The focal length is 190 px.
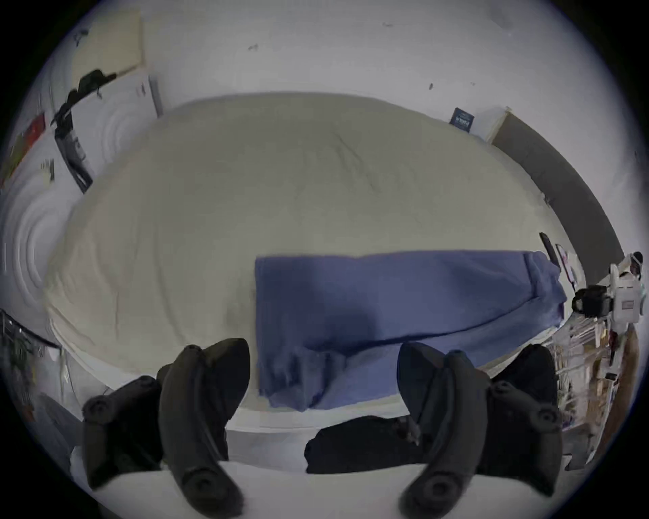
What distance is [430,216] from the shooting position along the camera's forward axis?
29.2 centimetres

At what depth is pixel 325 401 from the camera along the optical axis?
6.12 inches

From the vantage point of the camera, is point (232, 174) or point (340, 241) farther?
point (232, 174)

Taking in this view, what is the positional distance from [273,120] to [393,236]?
1.524 feet

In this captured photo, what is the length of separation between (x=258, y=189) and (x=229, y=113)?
20.12 inches

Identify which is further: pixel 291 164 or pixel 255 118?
pixel 255 118

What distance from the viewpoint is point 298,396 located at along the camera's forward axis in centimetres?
15.1

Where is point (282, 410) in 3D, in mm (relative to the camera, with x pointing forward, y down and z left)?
(159, 159, 45)

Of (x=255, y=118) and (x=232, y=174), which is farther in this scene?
(x=255, y=118)

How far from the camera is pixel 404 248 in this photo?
0.821 ft

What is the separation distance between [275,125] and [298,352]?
517mm

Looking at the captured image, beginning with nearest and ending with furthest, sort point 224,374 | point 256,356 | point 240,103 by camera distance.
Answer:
point 224,374
point 256,356
point 240,103

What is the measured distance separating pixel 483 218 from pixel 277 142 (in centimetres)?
47.9

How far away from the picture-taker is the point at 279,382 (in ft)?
0.514

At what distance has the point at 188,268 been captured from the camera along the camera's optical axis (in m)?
0.201

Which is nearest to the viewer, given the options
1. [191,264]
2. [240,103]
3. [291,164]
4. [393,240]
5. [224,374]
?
[224,374]

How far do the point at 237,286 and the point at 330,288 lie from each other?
105mm

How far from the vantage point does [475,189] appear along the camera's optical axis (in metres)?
0.379

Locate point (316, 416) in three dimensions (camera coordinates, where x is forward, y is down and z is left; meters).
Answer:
(0.167, 0.173, 0.009)

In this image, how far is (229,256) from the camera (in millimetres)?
216

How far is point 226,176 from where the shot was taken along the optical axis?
11.35 inches

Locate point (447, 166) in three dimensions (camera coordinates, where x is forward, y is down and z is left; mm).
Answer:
(409, -255, -330)

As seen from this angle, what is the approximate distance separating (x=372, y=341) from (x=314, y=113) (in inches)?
24.93
